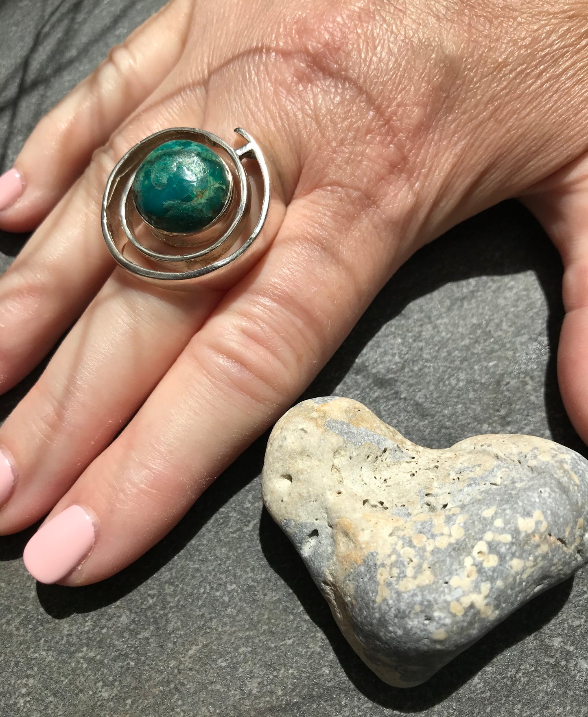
For the silver bezel setting at (200, 240), the width is 3.2cm.
The turquoise stone at (181, 186) has a width of 1.7cm.
Looking through the camera, the turquoise stone at (181, 186) is about 13.2cm away.
